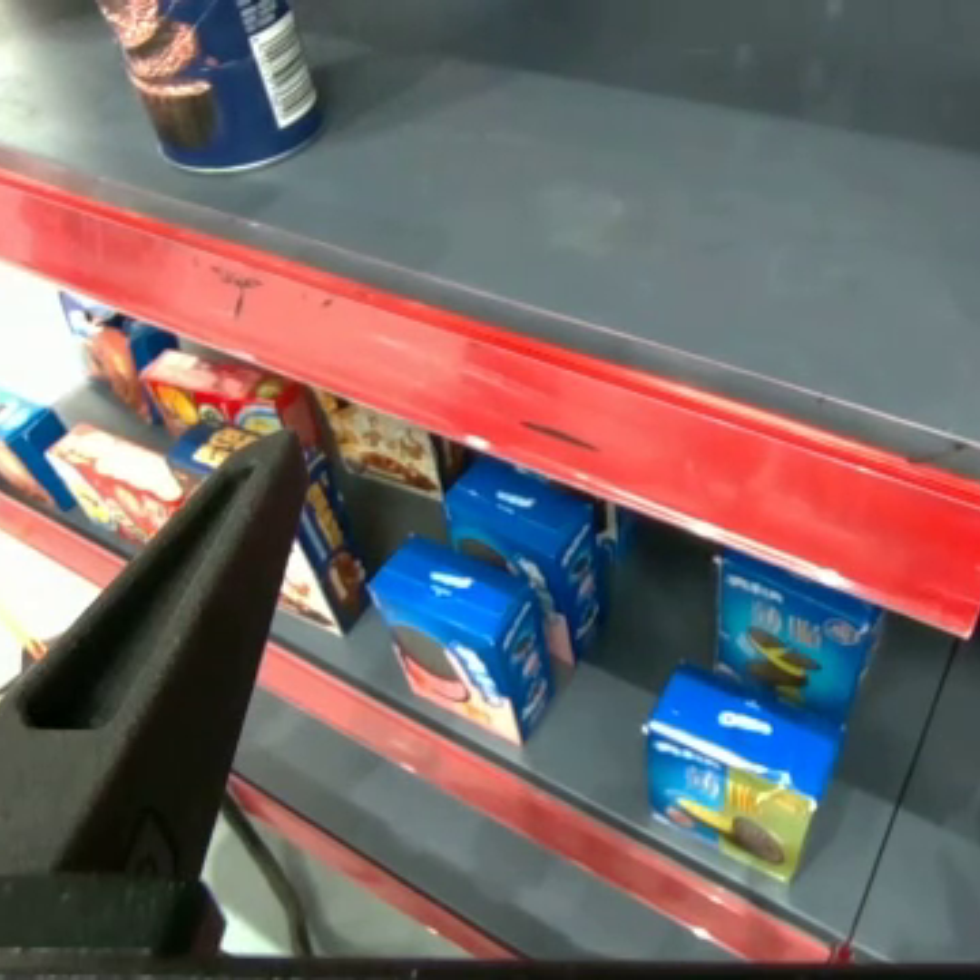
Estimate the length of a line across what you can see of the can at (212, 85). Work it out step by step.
Actual span: about 6.4 cm
Opposite edges: (134, 85), (311, 85)
Apparent span = 311 - 134 = 177 px
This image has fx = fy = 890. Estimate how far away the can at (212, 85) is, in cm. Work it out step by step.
Distance = focal length * actual span / apparent span = 890 * 6.4 / 177 = 32.2 cm
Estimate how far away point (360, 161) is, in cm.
35.0
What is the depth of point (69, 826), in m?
0.067
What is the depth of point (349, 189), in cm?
33.6
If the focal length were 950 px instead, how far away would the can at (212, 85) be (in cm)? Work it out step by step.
Distance = focal length * actual span / apparent span = 950 * 6.4 / 177 = 34.4 cm
